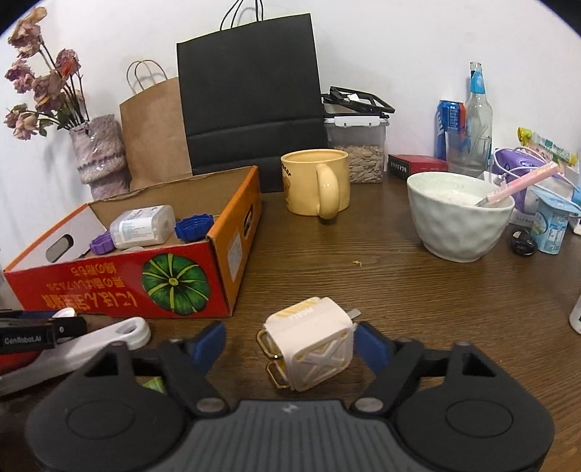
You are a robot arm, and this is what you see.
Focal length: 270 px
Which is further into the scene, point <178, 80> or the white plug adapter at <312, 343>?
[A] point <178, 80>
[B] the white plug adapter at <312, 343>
A
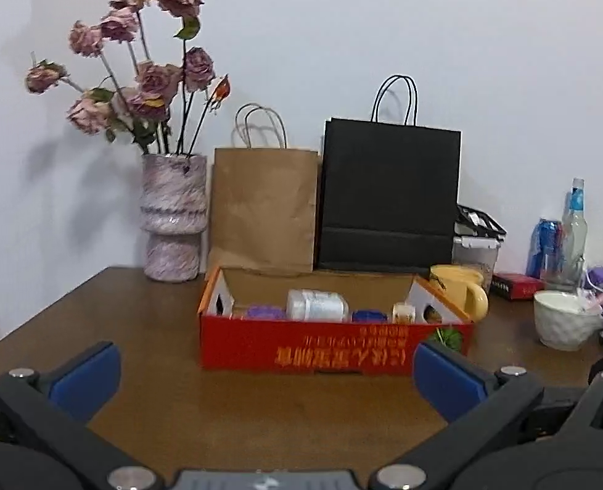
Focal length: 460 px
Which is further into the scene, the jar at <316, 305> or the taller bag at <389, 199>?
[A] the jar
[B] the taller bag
B
